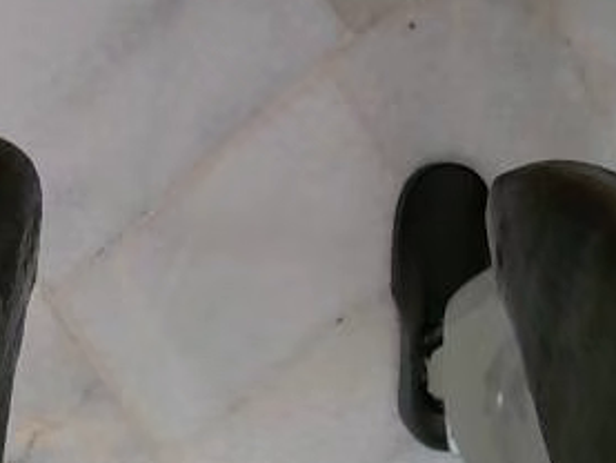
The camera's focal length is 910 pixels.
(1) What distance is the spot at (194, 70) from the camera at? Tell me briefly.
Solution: The spot at (194, 70) is at a depth of 623 mm.
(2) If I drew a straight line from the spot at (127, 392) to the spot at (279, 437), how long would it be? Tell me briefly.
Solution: Measured in 3D, the distance from the spot at (127, 392) to the spot at (279, 437) is 110 mm.
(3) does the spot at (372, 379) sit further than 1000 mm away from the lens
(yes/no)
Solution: no
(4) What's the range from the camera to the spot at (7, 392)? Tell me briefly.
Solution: The spot at (7, 392) has a depth from the camera of 92 mm.
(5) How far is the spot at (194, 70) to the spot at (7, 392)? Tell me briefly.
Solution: The Euclidean distance from the spot at (194, 70) to the spot at (7, 392) measures 549 mm.
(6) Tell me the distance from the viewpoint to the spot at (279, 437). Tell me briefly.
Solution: The camera sees the spot at (279, 437) at a depth of 647 mm.
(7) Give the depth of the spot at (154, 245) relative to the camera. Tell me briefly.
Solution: The spot at (154, 245) lies at roughly 633 mm from the camera.
